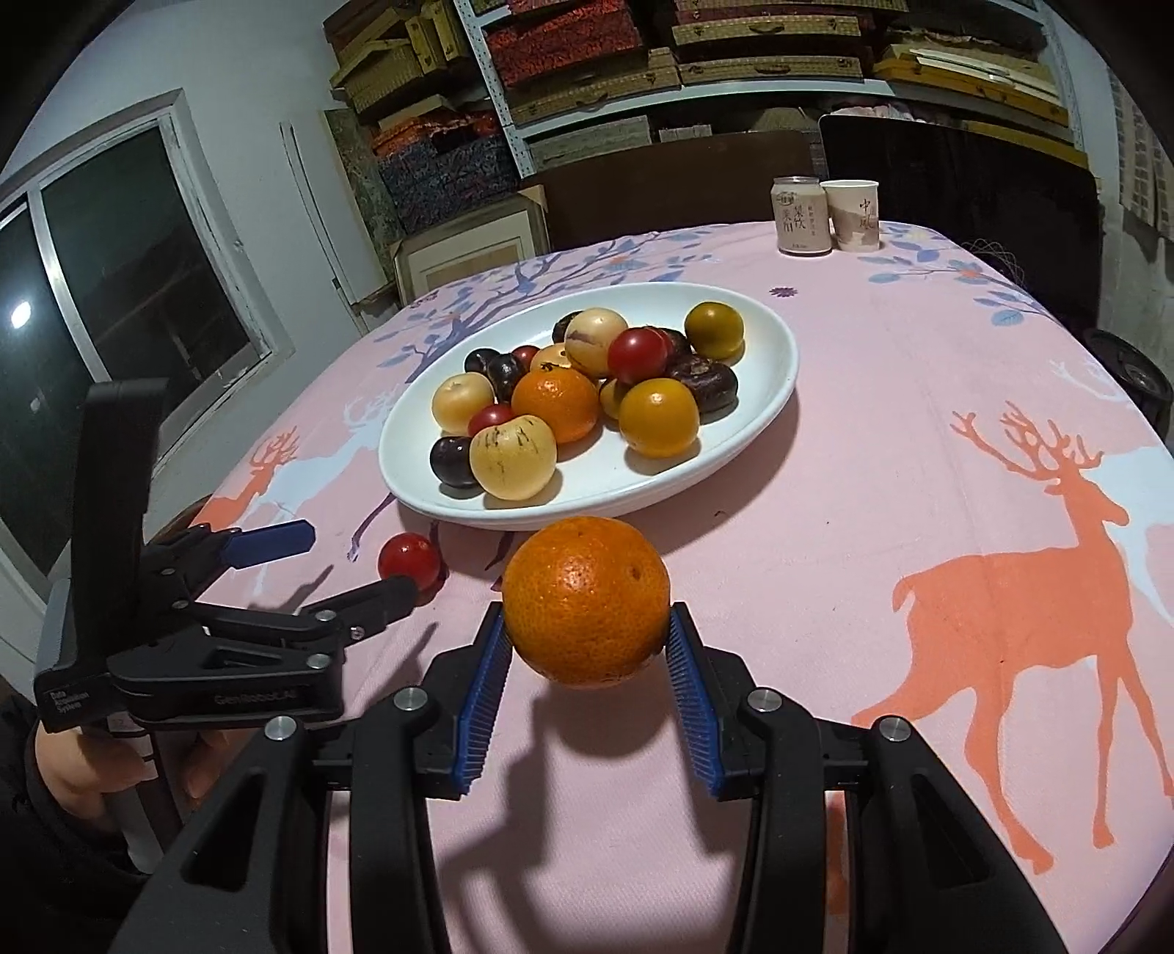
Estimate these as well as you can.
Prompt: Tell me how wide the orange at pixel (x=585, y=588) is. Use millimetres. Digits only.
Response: 42

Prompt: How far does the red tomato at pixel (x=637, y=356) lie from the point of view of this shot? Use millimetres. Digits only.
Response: 207

